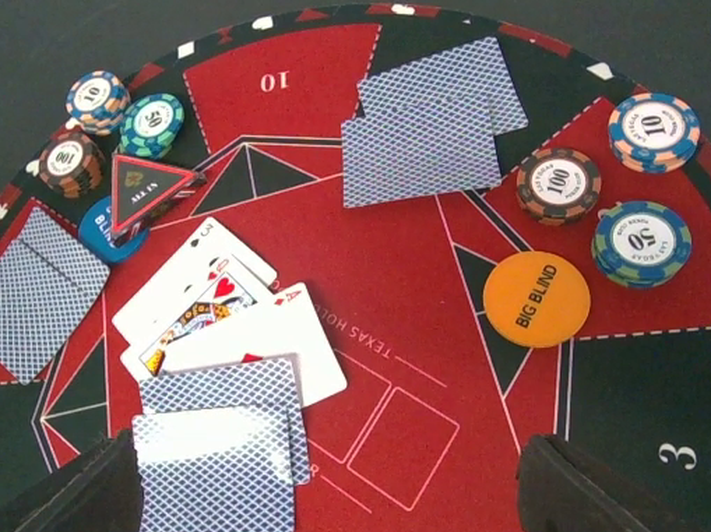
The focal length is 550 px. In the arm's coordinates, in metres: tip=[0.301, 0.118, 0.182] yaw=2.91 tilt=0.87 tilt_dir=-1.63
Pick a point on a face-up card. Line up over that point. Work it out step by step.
Face-up card: at (211, 242)
Where the gripper would land: (403, 488)
Error right in the image: about -0.104 m
Error up in the image: about 0.135 m
Image right, in the arm's axes = (cos(yaw), sin(yaw)) = (cos(2.91), sin(2.91)) = (-0.973, 0.230)
Image up, in the arm's axes = (-sin(yaw), cos(yaw)) = (-0.230, -0.973)
Move = error right * image right + error up * image up = -0.104 * (-0.973, 0.230) + 0.135 * (-0.230, -0.973) = (0.070, -0.155) m
Target = tip + move = (0.301, 0.118) + (0.070, -0.155) = (0.371, -0.037) m
Distance to move = sqrt(0.070^2 + (-0.155)^2) = 0.170 m
Lined up already (within 0.02 m)? 0.170 >= 0.02, so no
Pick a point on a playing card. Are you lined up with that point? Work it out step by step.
Playing card: at (214, 465)
Where the gripper would land: (403, 488)
Error right in the image: about -0.093 m
Error up in the image: about 0.011 m
Image right, in the arm's axes = (cos(yaw), sin(yaw)) = (cos(2.91), sin(2.91)) = (-0.973, 0.230)
Image up, in the arm's axes = (-sin(yaw), cos(yaw)) = (-0.230, -0.973)
Move = error right * image right + error up * image up = -0.093 * (-0.973, 0.230) + 0.011 * (-0.230, -0.973) = (0.088, -0.032) m
Target = tip + move = (0.301, 0.118) + (0.088, -0.032) = (0.389, 0.086) m
Distance to move = sqrt(0.088^2 + (-0.032)^2) = 0.094 m
Lined up (within 0.02 m)? 0.094 >= 0.02, so no
